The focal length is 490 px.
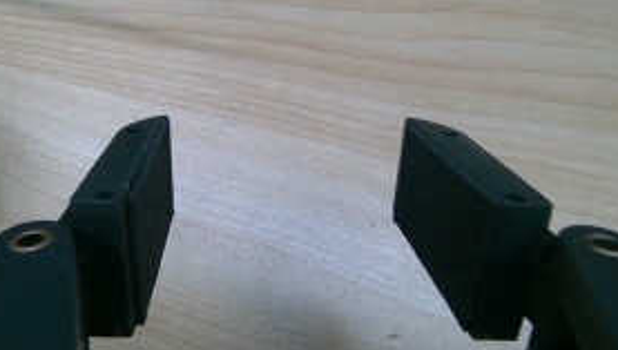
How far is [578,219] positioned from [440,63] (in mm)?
69

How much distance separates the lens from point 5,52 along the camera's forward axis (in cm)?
16.4

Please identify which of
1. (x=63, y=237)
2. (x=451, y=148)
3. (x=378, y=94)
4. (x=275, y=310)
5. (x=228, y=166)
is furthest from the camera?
(x=378, y=94)

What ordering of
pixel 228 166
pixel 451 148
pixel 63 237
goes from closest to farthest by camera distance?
pixel 63 237 < pixel 451 148 < pixel 228 166

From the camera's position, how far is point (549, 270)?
7.4 cm

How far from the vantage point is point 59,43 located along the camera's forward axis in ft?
0.555

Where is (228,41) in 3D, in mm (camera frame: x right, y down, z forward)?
(-31, -51, 180)

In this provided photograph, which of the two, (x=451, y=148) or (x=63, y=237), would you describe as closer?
(x=63, y=237)

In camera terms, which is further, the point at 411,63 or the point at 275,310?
the point at 411,63

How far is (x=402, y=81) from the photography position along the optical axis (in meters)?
0.180

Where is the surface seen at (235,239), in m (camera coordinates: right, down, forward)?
(-0.021, 0.018, 0.139)

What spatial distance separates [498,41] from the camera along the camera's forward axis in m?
0.197

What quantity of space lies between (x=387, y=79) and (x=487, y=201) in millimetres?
110

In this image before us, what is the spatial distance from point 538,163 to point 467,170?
0.096m

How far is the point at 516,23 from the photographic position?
204mm

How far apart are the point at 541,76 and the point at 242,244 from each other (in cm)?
12.9

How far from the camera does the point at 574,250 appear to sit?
0.230 feet

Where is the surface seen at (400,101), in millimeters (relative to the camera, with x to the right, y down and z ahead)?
(32, -26, 174)

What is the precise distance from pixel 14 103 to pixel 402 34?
146 mm

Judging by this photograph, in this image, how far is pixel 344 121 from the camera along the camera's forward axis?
16.7cm

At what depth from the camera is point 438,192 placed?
0.296 ft

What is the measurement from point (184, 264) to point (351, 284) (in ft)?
0.152

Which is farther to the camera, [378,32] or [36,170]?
[378,32]
